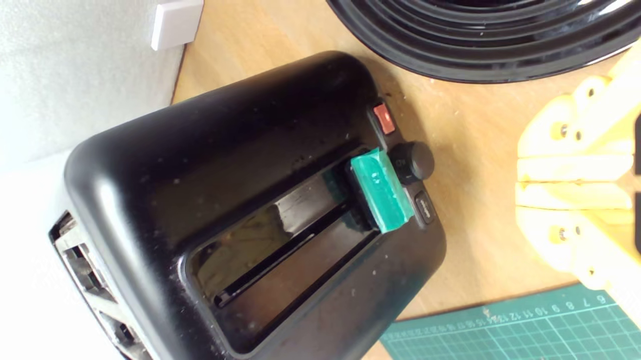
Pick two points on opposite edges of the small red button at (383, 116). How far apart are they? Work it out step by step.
Real size ≈ 2.9 cm
Endpoints: (378, 105), (391, 132)
Size in pixels = √((391 - 378)² + (132 - 105)²) = 30 px
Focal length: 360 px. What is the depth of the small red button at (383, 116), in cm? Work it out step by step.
Distance from the camera = focal length × real size / size in pixels = 360 × 2.9 / 30 = 34.8 cm
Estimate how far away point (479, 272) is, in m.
0.40
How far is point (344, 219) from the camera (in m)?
0.30
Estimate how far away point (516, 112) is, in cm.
30.8
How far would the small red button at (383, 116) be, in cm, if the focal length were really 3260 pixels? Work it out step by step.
Distance from the camera = focal length × real size / size in pixels = 3260 × 2.9 / 30 = 315.1 cm
